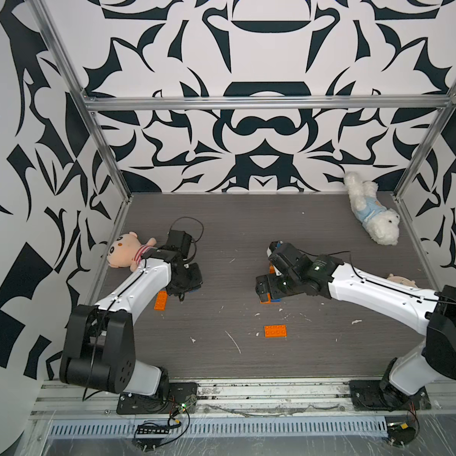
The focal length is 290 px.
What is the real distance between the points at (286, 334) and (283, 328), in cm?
2.0
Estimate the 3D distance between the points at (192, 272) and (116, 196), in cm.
64.5
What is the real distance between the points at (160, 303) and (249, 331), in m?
0.30
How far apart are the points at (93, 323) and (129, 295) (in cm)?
6.6
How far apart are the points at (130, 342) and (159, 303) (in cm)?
47.4
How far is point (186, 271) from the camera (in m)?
0.76
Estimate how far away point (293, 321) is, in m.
0.89
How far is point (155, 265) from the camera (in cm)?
59.5
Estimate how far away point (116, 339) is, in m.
0.47
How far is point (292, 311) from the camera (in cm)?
90.9
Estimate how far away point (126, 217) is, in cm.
118.5
